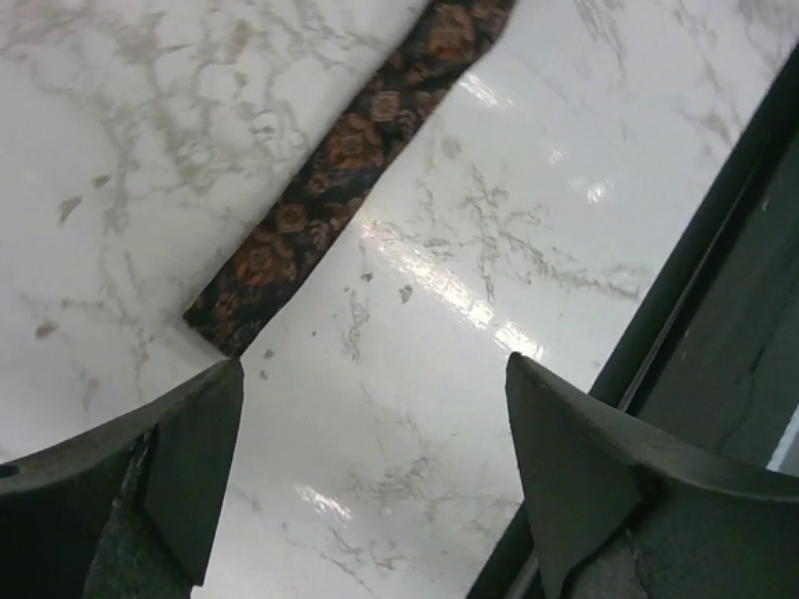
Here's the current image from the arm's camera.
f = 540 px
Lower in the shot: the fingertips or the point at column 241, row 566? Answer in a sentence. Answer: In the shot, the point at column 241, row 566 appears lower than the fingertips.
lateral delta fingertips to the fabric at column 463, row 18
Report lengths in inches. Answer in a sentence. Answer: The sideways correction needed to align the end effector with the fabric at column 463, row 18 is 2.0 in right.
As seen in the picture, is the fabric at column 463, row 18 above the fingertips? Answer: Yes.
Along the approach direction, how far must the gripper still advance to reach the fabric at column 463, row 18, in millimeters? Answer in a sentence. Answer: Moving straight along its axis, the tool tip reaches the level of the fabric at column 463, row 18 after 248 mm.
